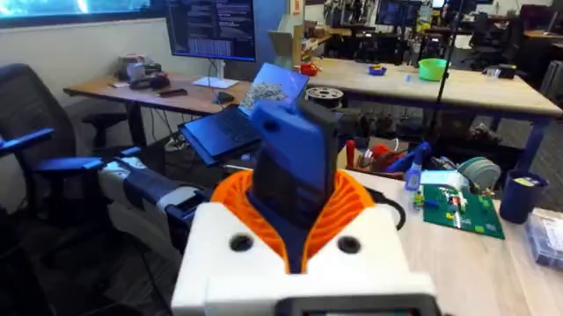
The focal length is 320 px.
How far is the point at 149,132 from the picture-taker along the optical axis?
283.9 centimetres

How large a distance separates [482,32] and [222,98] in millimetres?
5895

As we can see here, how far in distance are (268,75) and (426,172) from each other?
69.1cm

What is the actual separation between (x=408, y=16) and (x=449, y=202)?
4.157 m

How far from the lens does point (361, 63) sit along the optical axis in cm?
260.0

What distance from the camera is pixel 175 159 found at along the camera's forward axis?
2829mm

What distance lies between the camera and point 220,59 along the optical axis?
6.256 ft

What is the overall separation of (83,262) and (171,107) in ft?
3.170

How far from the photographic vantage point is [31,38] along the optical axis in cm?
182.4

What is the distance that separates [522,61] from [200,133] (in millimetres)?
5018

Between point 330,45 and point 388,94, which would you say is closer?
point 388,94

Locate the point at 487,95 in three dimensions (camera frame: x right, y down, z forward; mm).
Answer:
(1175, -339, 1865)

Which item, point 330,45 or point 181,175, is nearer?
point 181,175

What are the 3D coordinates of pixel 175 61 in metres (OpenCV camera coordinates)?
(-0.988, -0.827, 2.896)

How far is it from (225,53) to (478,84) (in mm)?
1606

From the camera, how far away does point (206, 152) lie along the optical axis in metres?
1.009

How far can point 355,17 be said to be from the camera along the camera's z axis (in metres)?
4.238

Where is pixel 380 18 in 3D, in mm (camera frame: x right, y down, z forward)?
(1299, -1846, 4394)

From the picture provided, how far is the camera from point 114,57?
231.3 centimetres

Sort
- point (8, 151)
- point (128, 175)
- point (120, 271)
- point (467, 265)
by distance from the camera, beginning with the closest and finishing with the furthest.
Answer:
point (128, 175) < point (467, 265) < point (8, 151) < point (120, 271)

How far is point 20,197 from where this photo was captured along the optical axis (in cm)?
194.3

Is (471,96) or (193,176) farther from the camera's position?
(193,176)

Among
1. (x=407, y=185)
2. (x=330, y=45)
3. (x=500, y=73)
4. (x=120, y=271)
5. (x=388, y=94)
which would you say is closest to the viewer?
(x=407, y=185)
